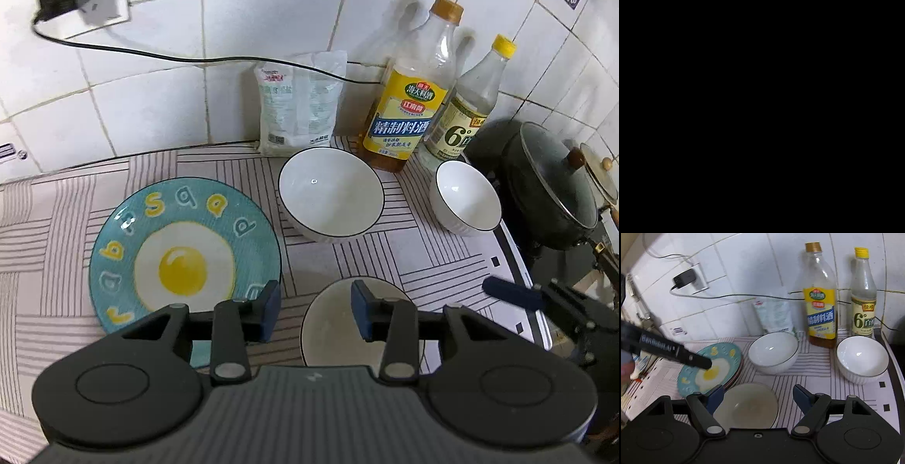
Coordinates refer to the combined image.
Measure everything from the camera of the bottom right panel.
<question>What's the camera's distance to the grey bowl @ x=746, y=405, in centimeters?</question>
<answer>Approx. 29.3 centimeters</answer>
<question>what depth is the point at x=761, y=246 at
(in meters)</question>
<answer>Approx. 0.320 meters</answer>
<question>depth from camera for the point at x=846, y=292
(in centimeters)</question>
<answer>Approx. 32.9 centimeters</answer>
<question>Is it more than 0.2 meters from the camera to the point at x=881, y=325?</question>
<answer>Yep</answer>
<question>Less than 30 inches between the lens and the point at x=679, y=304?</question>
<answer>Yep</answer>
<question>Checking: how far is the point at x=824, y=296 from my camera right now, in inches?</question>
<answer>Approx. 11.1 inches</answer>
